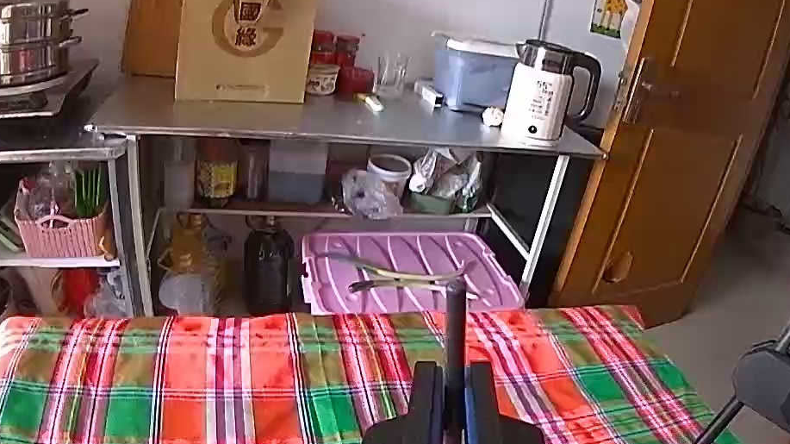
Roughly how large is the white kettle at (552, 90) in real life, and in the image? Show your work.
Real span ≈ 24.1 cm
Endpoints: (541, 143), (563, 46)
Apparent span = √((563 - 541)² + (143 - 46)²) = 99 px
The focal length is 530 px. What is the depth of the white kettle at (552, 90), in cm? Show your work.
Depth = focal length · real span / apparent span = 530 · 24.1 / 99 = 129.0 cm
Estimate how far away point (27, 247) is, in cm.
89.4
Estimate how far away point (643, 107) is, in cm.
133.8
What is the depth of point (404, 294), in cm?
130.2
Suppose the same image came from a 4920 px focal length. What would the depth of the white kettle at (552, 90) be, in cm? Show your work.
Depth = focal length · real span / apparent span = 4920 · 24.1 / 99 = 1197.7 cm
